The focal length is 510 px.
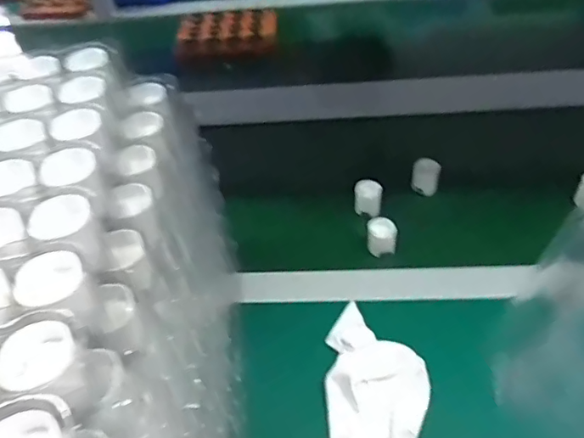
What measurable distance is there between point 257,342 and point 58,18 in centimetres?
93.5

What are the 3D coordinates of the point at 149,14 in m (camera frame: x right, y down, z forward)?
(-0.291, -0.420, 1.053)

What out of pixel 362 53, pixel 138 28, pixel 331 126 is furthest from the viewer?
pixel 362 53

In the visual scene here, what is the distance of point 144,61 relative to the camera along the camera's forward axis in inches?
43.34

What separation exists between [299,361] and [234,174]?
0.537m

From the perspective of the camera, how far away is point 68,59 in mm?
372

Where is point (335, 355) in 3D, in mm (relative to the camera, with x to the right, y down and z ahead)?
(44, 137, 515)

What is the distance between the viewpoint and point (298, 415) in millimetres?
502

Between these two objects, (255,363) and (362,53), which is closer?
(255,363)

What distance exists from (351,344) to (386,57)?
109.1 centimetres

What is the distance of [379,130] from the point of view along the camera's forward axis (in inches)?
33.32

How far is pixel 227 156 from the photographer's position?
0.979 meters

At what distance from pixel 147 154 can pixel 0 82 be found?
0.388 ft

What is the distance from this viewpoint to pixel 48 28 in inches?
43.87

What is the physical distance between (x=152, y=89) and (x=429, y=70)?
101.1 centimetres

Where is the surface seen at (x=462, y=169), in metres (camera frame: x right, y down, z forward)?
(0.252, -0.074, 0.761)

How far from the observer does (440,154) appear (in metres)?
0.784

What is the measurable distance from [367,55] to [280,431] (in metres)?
1.166

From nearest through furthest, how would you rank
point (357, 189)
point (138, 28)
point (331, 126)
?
point (357, 189)
point (331, 126)
point (138, 28)

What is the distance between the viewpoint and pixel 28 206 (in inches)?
10.86

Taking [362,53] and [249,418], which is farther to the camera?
[362,53]

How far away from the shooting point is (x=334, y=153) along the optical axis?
90.9 centimetres
